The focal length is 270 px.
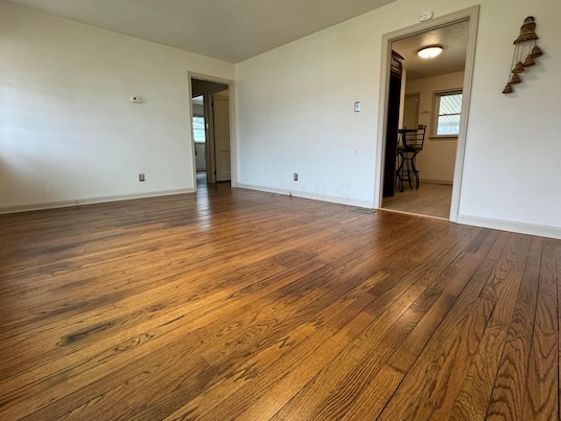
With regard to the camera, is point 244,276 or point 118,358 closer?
point 118,358

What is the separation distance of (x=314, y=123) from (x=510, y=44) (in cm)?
227

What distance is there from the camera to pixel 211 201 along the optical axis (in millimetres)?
4092

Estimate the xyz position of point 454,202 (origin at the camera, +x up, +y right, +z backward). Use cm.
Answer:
(10, 183, -279)

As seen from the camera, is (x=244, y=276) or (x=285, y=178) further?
(x=285, y=178)

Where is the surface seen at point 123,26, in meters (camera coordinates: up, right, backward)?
(2.50, -2.12, -3.50)

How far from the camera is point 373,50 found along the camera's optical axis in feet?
10.3

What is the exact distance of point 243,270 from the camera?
5.81ft

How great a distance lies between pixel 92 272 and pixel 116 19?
3368 mm

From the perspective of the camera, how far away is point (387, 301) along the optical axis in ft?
4.60

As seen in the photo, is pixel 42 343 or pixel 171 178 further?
pixel 171 178

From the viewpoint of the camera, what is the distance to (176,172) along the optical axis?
4639 millimetres

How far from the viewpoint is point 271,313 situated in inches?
51.6

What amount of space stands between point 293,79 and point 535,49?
2868mm

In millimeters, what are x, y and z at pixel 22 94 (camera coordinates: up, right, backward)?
(1408, -3110, -3181)

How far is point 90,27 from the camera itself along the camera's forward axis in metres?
3.49

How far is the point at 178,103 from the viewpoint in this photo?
4413 millimetres

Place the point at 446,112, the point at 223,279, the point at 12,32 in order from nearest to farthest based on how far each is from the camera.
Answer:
the point at 223,279 → the point at 12,32 → the point at 446,112

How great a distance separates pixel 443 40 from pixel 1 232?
587 centimetres

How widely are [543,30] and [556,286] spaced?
209cm

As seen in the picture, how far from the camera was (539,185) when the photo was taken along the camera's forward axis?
91.3 inches

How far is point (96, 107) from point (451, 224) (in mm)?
4727

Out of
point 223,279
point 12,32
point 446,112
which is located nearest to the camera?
point 223,279
